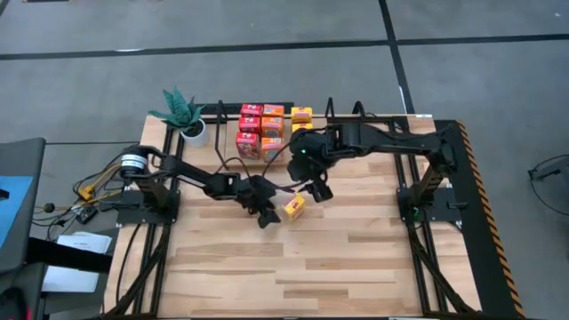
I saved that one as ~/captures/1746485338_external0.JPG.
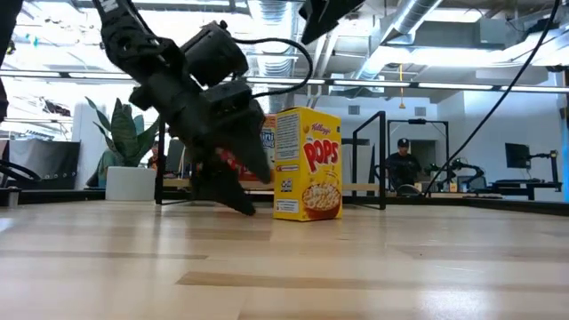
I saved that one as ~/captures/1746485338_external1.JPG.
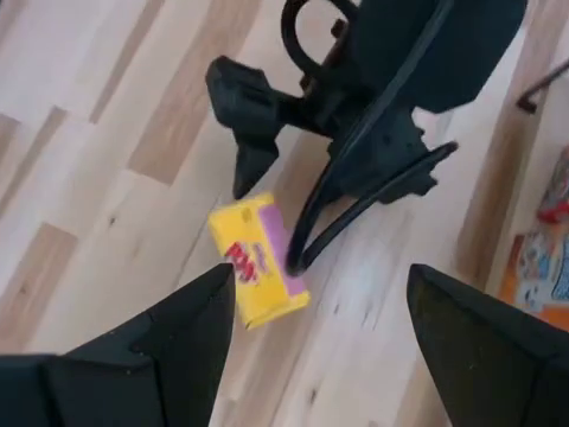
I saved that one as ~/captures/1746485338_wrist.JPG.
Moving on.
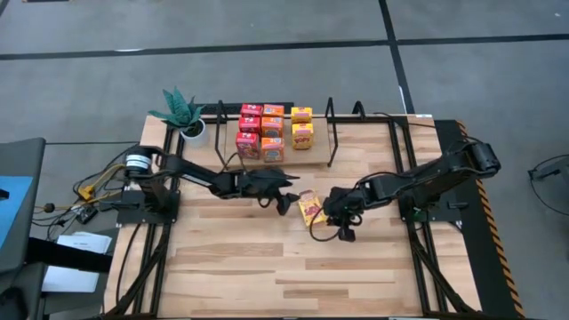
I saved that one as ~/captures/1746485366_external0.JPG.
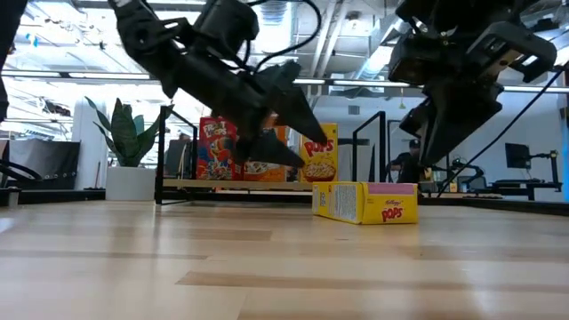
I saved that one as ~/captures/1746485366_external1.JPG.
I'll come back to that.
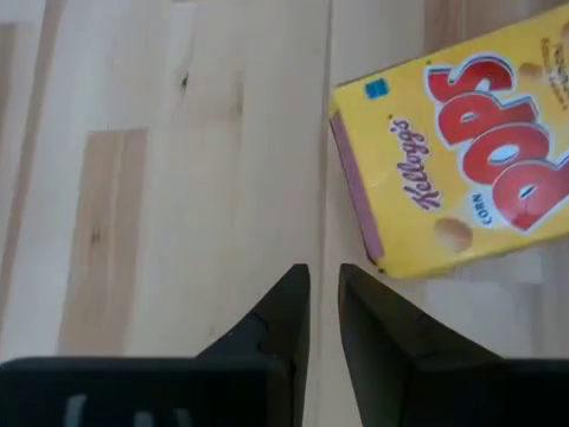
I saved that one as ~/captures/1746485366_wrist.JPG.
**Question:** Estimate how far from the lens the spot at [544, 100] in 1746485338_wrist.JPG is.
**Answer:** ~338mm

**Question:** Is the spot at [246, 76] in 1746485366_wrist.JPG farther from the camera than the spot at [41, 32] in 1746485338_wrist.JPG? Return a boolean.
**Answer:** False

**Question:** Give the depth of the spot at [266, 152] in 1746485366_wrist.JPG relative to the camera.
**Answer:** ~182mm

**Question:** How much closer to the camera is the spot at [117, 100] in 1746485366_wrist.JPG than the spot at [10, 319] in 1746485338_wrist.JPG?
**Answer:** 113mm

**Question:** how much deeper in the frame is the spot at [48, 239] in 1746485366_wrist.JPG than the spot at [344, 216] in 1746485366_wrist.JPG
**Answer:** ~32mm

